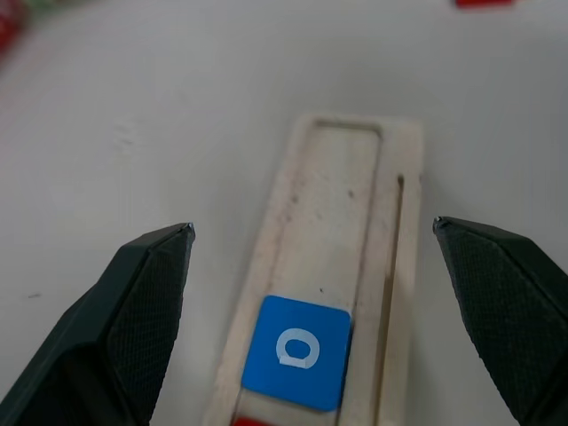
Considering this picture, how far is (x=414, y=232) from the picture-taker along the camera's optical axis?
133 mm

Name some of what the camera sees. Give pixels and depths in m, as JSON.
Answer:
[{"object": "tray", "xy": [334, 123], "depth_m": 0.167}]

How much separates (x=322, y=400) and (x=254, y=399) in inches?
0.86

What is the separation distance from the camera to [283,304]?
11.8 centimetres

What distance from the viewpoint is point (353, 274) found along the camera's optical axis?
129mm

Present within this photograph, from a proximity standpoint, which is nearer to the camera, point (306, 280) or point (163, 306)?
point (163, 306)

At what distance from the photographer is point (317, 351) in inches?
4.32

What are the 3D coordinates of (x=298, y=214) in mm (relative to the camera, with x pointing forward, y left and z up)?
(147, -6, 0)

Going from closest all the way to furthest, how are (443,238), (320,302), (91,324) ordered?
(91,324) → (443,238) → (320,302)

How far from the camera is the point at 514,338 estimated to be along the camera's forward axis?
68mm

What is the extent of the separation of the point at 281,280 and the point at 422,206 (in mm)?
63

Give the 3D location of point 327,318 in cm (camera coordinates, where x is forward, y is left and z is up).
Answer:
(11.4, -1.4, -3.4)

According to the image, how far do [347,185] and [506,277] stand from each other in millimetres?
85

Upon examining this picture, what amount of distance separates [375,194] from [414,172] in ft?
0.06

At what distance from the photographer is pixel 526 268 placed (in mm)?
66

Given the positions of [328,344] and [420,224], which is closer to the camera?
[328,344]

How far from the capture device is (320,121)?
0.554 feet

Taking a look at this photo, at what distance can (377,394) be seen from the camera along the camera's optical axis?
10.6 cm
